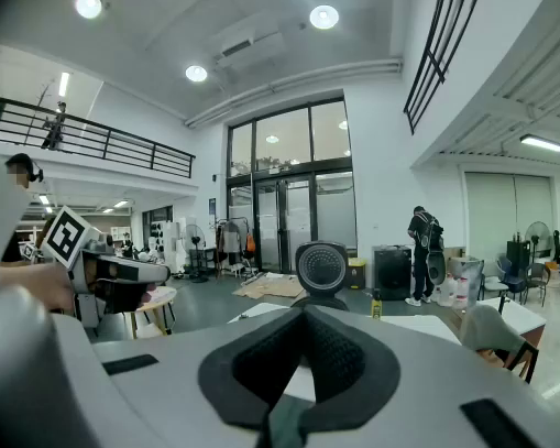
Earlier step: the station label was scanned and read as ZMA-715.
[request] At what distance from the camera does point (200,210) appear (m)? Just the number.
[reply] 4.62
[request] Is the point at (321,269) or point (308,145) the nearer one?
[reply] point at (321,269)
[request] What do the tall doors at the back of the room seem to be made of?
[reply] They seem to be made of glass panels set in dark frames.
[request] Report the depth value at point (311,86). In m, please. Just the number.
[reply] 3.25
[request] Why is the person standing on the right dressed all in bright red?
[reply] They aren't in bright red; their clothes are mostly black.
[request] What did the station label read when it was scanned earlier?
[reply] ZMA-715
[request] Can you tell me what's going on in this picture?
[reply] A wide-angle view from a gripper shows a bright, high-ceilinged workshop-like room with tables, chairs, fans, a balcony railing and a person in dark clothes standing towards the right.
